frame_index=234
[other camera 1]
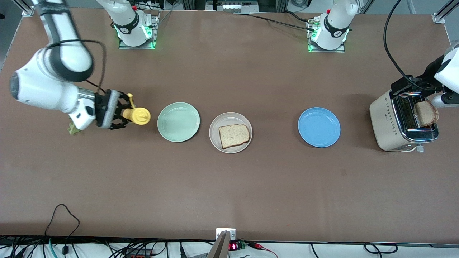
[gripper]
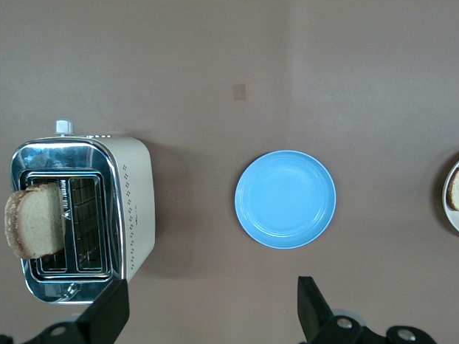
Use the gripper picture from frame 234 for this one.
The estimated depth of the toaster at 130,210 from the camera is 441mm.
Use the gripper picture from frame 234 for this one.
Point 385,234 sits 585mm from the camera.
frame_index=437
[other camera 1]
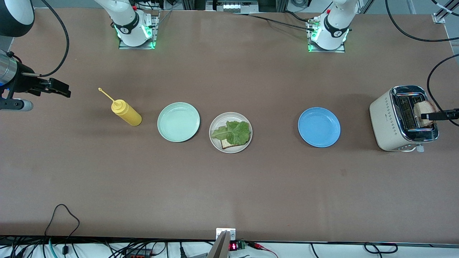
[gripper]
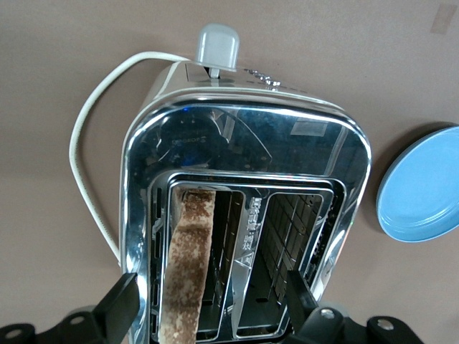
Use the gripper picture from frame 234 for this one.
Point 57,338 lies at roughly 98mm from the camera.
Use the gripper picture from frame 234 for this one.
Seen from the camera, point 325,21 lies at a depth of 530mm.
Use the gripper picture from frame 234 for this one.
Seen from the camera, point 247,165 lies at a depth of 571mm.
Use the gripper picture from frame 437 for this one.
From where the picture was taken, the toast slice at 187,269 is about 132mm away.
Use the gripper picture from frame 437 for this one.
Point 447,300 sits 597mm from the camera.
